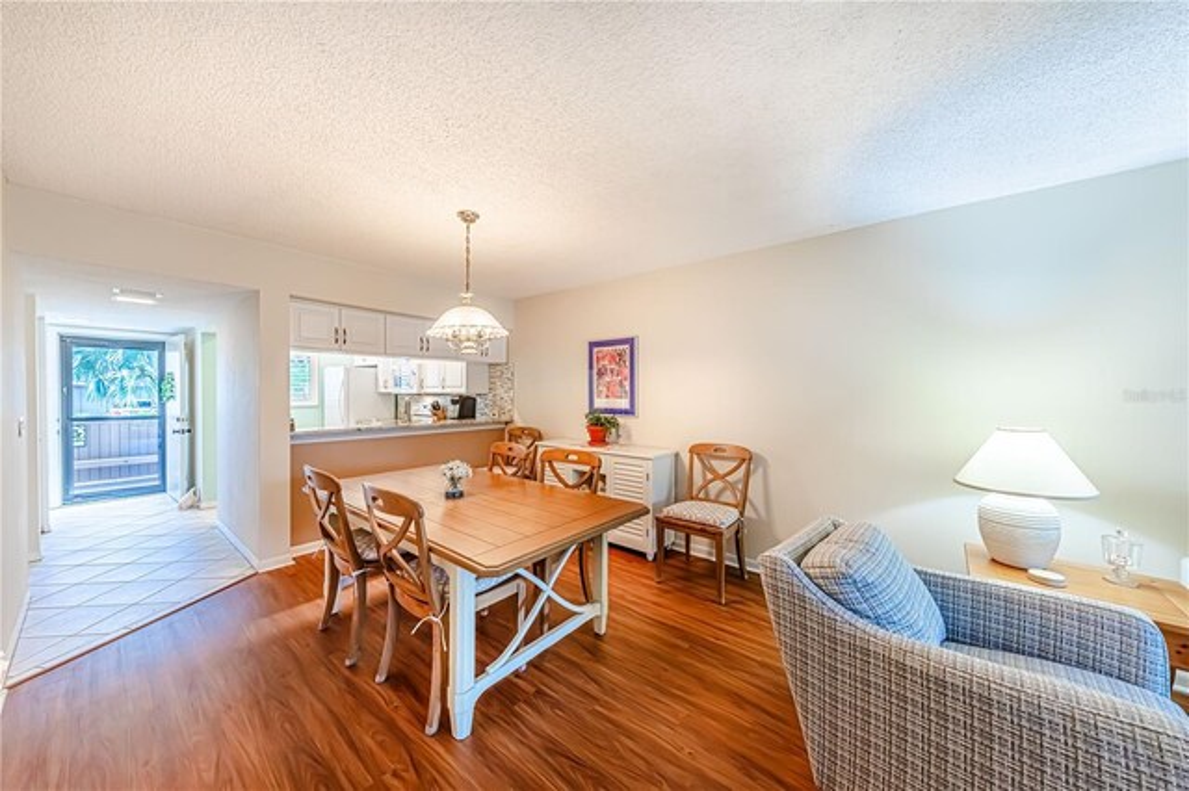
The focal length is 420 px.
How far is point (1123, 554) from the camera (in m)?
1.70
